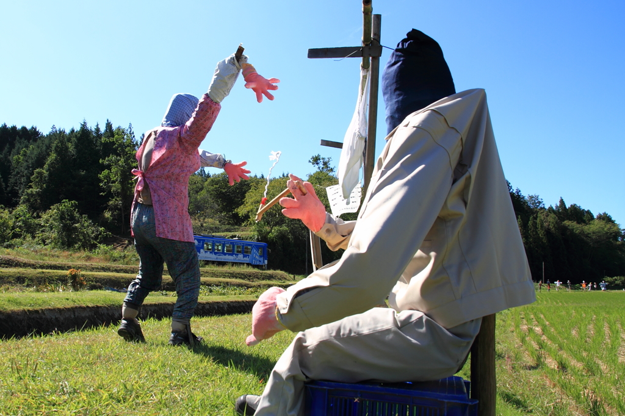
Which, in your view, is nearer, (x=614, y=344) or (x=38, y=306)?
(x=38, y=306)

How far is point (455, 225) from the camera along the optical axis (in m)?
1.38

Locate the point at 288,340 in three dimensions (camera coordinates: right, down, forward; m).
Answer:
(-0.25, 1.36, 4.37)

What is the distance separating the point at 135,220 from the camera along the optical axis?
358cm

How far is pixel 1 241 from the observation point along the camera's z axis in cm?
2383

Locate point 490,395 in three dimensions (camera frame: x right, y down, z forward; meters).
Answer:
(0.60, 0.63, 1.44)

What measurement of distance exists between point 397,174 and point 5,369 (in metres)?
2.55

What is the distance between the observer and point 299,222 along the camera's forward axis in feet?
139

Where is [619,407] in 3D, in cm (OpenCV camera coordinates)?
(216, 140, 300)

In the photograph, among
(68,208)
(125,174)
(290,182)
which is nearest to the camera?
(290,182)

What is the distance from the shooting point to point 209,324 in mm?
5223

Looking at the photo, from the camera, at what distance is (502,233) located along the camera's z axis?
1420 mm

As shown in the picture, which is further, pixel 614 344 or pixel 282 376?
pixel 614 344

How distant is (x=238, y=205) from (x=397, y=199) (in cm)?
6386

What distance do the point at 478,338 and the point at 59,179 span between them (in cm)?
6289

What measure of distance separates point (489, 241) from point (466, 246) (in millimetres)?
71

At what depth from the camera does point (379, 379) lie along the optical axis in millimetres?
1378

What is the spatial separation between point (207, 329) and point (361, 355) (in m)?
3.65

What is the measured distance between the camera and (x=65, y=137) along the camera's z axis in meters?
62.5

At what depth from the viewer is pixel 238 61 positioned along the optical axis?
314 cm

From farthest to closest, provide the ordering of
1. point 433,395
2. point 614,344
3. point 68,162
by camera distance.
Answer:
point 68,162 > point 614,344 > point 433,395

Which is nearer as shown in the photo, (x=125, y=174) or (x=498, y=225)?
(x=498, y=225)

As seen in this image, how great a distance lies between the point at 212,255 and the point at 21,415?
27.0 m
